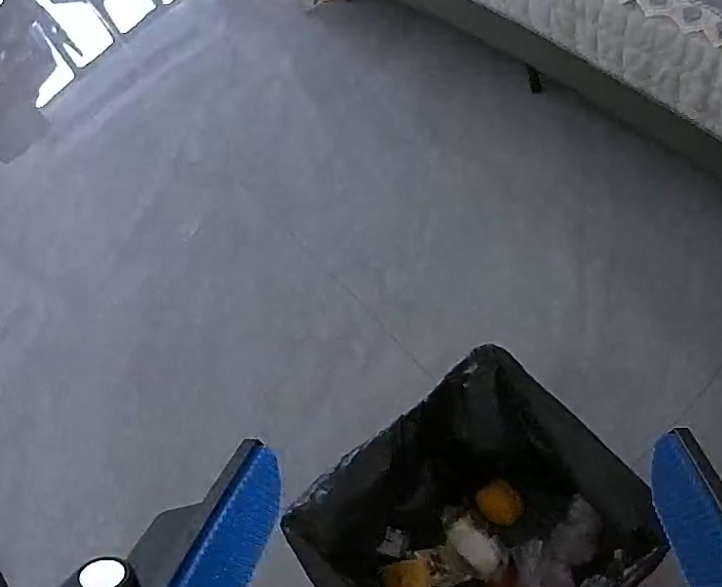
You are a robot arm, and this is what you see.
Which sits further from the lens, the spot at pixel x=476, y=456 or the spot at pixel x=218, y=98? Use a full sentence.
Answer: Comparing the spot at pixel x=476, y=456 and the spot at pixel x=218, y=98, the more distant object is the spot at pixel x=218, y=98.
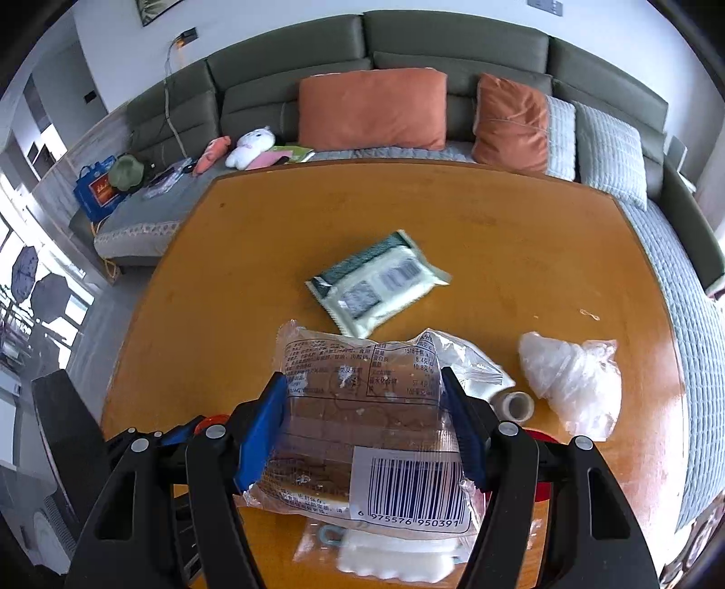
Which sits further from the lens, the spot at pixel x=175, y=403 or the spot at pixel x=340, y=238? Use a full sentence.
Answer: Comparing the spot at pixel x=175, y=403 and the spot at pixel x=340, y=238, the more distant object is the spot at pixel x=340, y=238.
